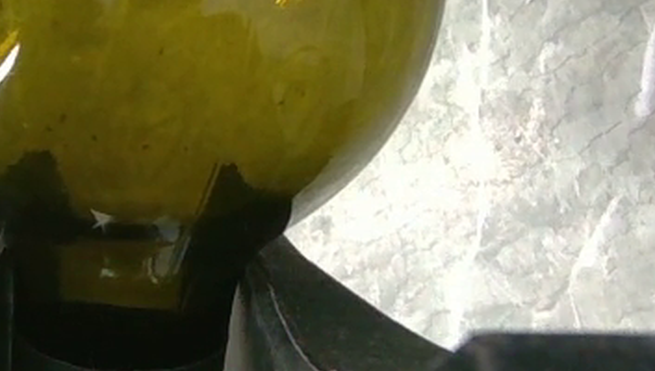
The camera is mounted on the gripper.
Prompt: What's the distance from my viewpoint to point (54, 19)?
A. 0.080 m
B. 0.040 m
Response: A

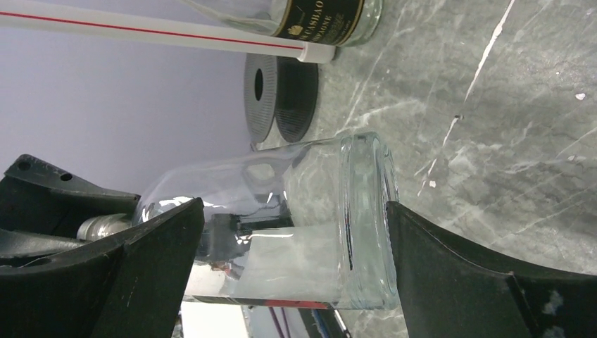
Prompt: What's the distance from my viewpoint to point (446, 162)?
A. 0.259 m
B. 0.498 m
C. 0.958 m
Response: A

